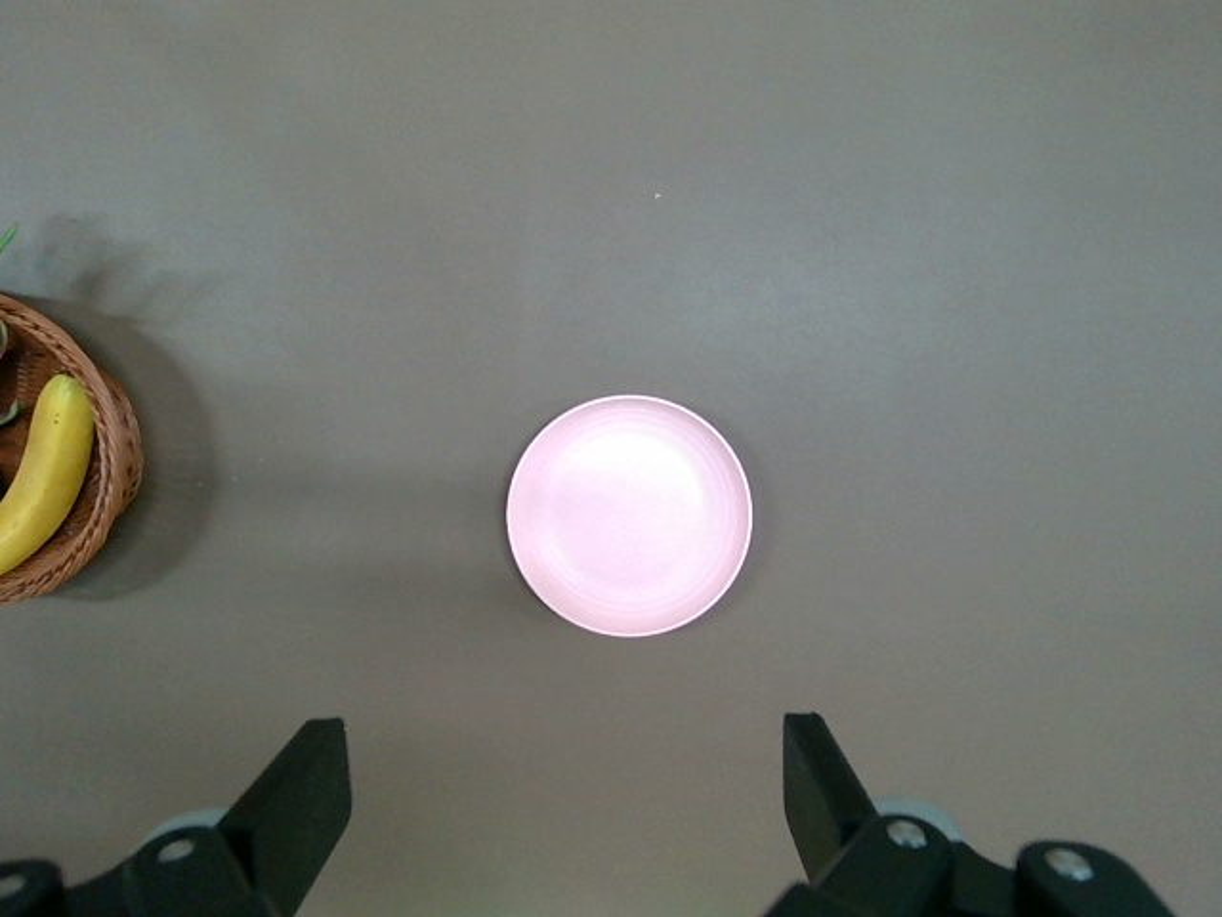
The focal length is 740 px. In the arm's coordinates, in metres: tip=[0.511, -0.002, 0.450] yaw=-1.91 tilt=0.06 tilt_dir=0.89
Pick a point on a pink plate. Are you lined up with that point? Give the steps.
Pink plate: pixel (631, 495)
Going straight down, the gripper lands at: (627, 482)
Gap right in the image ~ 0.003 m
Gap up in the image ~ -0.011 m
Image right, in the arm's axes = (cos(yaw), sin(yaw)) = (cos(-1.91), sin(-1.91)) = (-0.333, -0.943)
Image up, in the arm's axes = (-sin(yaw), cos(yaw)) = (0.943, -0.333)
Move = gap right * image right + gap up * image up = 0.003 * (-0.333, -0.943) + (-0.011) * (0.943, -0.333) = (-0.011, 0.001) m
Target = tip + move = (0.511, -0.002) + (-0.011, 0.001) = (0.500, -0.001) m
Length of the move = sqrt((-0.011)**2 + 0.001**2) = 0.011 m
Lined up (within 0.02 m)? 0.011 < 0.02, so yes
